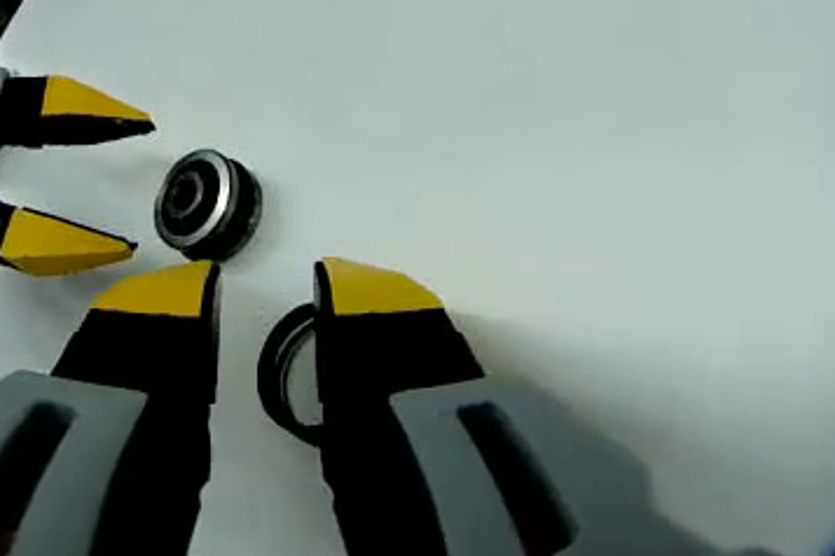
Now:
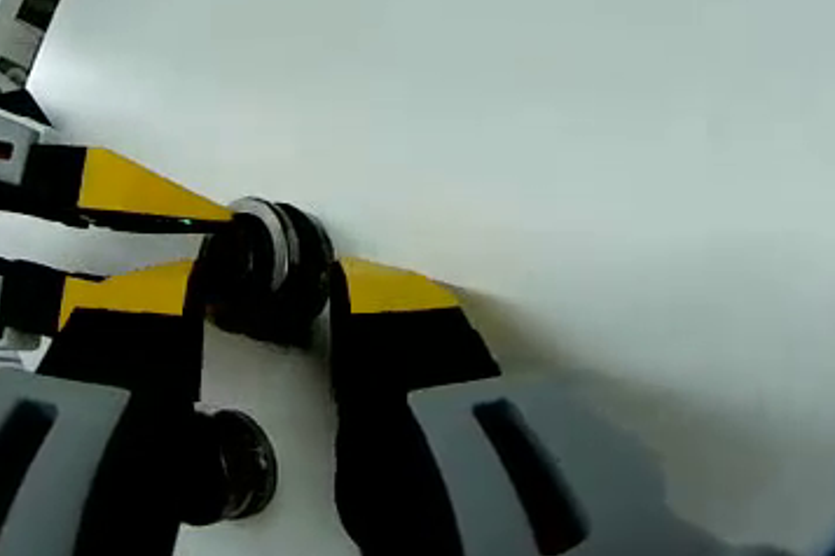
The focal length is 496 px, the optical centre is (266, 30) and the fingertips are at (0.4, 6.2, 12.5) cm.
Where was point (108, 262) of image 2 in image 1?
[54, 198]
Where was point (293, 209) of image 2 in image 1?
[244, 169]
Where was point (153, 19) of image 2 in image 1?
[124, 26]
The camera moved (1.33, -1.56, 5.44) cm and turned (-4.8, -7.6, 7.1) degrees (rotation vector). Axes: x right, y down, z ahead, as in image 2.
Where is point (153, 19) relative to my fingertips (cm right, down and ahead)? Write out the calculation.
Match in image 1: (124, 26)
Lens distortion: too large to triangulate
Depth by eye ≈ 31.5 cm
Right of the camera = (x - centre x) × depth / focal length = (153 - 266) × 31.5 / 496 = -7.2 cm
Down from the camera = (y - centre y) × depth / focal length = (19 - 30) × 31.5 / 496 = -0.7 cm
Offset = (right, down, depth) - fingertips = (-7.2, -0.7, 31.5) - (0.4, 6.2, 12.5) = (-7.6, -6.9, 19.0) cm
Would closing now pinch that exact spot? no
